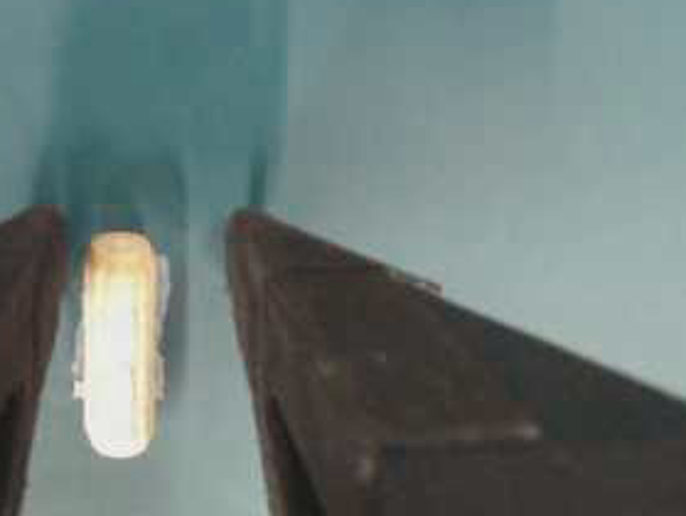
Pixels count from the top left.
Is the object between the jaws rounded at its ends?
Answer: Yes, it is.
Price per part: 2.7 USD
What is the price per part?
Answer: The price per part is 2.7 USD.
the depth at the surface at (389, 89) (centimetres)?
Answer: 16 cm
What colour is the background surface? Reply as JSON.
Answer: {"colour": "blue-green"}
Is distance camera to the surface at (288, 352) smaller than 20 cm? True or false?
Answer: True
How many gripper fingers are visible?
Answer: Two gripper fingers
